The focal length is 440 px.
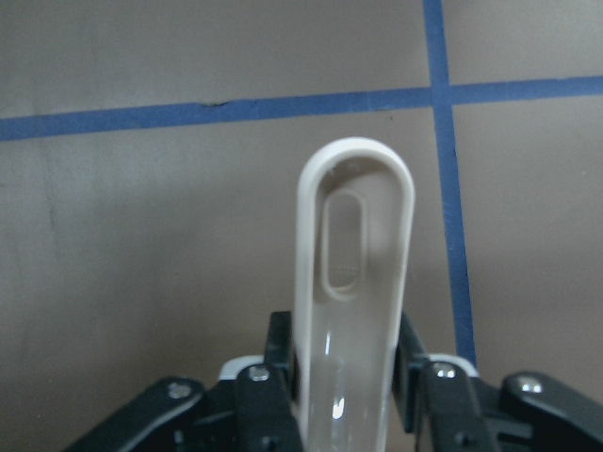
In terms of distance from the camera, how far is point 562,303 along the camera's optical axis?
0.743ft

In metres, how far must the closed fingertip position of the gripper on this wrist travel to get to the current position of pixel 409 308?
0.070

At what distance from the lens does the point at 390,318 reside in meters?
0.139

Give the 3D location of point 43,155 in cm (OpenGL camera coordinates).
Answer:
(-12.0, 3.1, -19.9)

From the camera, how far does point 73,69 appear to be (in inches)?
7.85

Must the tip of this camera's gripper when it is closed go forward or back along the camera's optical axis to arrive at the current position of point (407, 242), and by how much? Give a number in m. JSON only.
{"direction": "back", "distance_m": 0.022}

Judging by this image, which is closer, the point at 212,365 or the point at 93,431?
the point at 93,431

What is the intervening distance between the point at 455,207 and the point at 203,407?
16.0 cm

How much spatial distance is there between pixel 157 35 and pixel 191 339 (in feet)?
0.467

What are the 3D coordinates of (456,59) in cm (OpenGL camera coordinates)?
(7.3, 8.2, -21.8)

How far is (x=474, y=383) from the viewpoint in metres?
0.110

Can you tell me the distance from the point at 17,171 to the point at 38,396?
10.3 centimetres

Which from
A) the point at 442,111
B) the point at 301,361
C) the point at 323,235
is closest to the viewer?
the point at 301,361

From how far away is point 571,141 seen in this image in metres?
0.225

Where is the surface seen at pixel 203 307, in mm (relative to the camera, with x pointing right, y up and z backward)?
(-49, -39, -207)

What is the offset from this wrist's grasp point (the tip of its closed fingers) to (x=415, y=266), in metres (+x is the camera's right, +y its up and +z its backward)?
(0.041, 0.018, -0.059)

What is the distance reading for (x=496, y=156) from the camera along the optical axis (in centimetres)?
22.1

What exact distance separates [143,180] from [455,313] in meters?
0.164

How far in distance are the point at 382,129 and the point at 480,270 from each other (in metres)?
0.086

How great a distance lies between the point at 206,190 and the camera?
20.6 cm

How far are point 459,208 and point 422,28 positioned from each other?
0.297 ft

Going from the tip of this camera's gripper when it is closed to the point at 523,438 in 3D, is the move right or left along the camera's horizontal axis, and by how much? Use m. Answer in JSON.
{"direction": "right", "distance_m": 0.037}

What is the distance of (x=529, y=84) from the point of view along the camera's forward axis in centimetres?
22.3

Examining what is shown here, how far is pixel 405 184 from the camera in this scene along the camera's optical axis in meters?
0.134

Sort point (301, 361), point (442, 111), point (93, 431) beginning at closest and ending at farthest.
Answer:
point (93, 431) → point (301, 361) → point (442, 111)

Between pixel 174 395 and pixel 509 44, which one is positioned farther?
pixel 509 44

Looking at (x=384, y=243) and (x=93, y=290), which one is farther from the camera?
(x=93, y=290)
